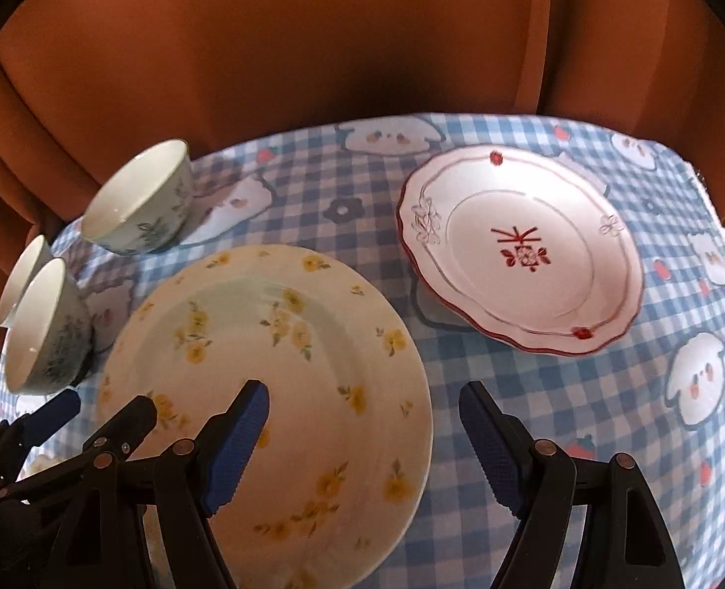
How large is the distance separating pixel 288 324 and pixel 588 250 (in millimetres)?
216

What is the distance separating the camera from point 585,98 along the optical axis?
0.24 m

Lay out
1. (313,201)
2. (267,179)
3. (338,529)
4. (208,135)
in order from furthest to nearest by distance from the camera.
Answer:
(208,135)
(267,179)
(313,201)
(338,529)

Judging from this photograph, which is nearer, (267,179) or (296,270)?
(296,270)

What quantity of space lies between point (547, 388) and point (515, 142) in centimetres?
25.3

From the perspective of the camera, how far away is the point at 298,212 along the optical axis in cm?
23.9

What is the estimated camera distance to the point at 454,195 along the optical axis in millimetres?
207

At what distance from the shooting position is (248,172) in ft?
0.93

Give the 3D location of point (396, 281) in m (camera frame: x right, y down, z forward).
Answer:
(0.022, -0.008, 0.194)

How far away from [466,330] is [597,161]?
285mm

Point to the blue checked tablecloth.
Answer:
[612, 412]

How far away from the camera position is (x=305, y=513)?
0.374 feet

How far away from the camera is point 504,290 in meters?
0.18

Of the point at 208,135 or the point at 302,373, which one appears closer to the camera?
the point at 302,373

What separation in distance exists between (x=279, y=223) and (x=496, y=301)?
172 millimetres

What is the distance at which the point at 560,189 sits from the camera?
0.637 feet

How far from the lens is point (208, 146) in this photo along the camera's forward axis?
30.5 centimetres

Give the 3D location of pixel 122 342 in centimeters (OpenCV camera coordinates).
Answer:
(-16.0, 3.0, 15.4)
